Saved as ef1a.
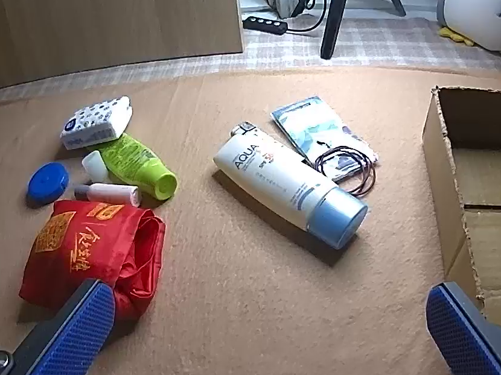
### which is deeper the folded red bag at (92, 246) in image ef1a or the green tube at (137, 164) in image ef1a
The green tube.

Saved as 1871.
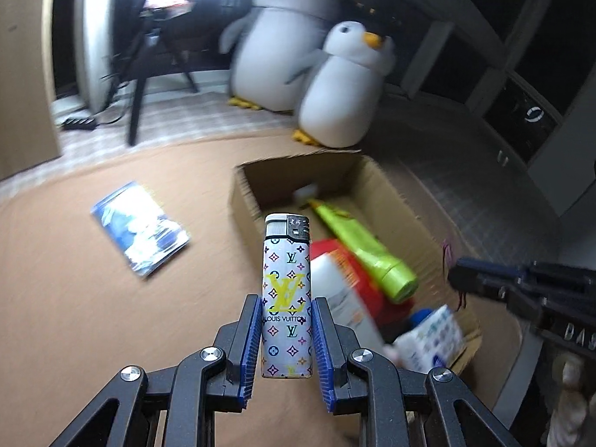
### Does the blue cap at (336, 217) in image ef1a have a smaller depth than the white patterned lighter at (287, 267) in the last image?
No.

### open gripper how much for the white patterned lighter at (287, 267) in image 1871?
22 millimeters.

